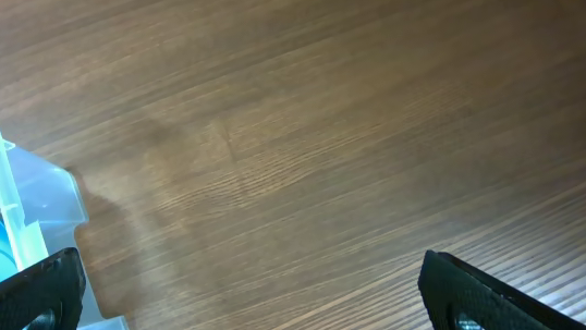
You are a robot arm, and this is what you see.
**Question:** Forward gap along the tool axis between gripper tips and the container at (15,195)?
**Answer:** about 5.4 inches

**Question:** Determine if the container at (15,195) is positioned left of the end effector.
**Answer:** yes

